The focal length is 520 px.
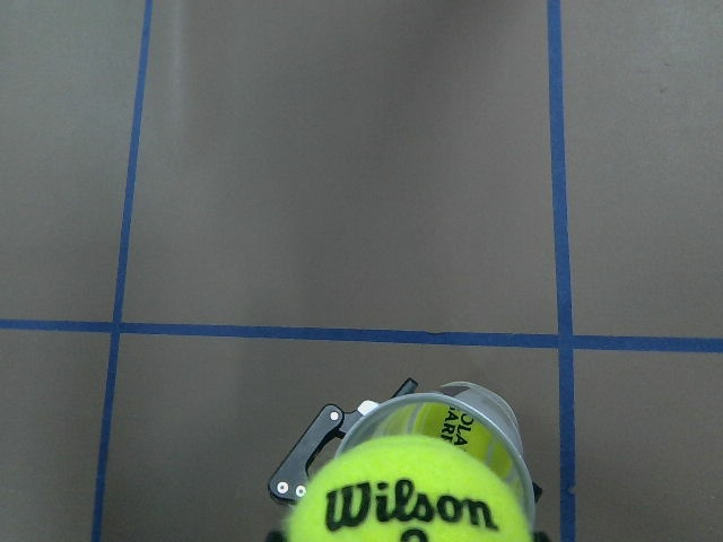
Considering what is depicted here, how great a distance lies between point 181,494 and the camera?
1.494 ft

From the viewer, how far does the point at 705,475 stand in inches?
13.59

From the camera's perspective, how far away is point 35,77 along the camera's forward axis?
0.579m

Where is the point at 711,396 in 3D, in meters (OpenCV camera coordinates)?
(0.236, 0.086, 0.351)

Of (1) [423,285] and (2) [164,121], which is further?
(2) [164,121]

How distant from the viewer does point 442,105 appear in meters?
0.435

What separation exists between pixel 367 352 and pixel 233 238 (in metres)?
0.164

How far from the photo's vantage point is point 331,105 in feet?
1.527

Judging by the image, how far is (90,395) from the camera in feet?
1.633

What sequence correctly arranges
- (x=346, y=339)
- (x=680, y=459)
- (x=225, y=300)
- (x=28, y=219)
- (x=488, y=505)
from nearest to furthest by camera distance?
(x=488, y=505), (x=680, y=459), (x=346, y=339), (x=225, y=300), (x=28, y=219)

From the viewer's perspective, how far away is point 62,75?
567 millimetres

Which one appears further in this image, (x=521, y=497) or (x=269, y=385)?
(x=269, y=385)

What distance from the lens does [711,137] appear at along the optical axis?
1.221 feet

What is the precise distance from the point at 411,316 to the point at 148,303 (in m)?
0.253

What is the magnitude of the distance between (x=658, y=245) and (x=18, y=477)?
608mm

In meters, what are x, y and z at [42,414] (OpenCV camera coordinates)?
(-0.314, 0.144, 0.511)

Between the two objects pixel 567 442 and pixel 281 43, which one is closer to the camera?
pixel 567 442

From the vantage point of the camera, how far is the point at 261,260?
0.465 m

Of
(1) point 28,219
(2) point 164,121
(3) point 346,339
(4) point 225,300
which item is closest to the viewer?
(3) point 346,339

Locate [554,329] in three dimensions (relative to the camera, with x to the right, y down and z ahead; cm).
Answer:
(14.2, 4.5, 38.5)

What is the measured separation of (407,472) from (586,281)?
31.3cm

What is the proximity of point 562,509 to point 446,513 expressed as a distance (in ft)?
1.024

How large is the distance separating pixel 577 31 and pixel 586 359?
25.6 cm
